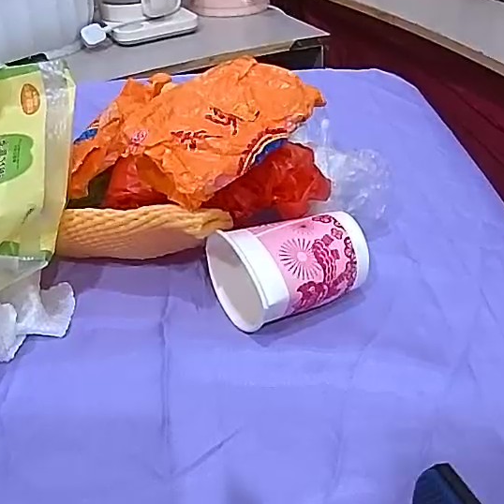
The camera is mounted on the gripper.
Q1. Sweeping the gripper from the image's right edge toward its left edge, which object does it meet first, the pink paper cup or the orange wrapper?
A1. the pink paper cup

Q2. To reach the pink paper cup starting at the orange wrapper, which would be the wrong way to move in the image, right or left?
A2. left

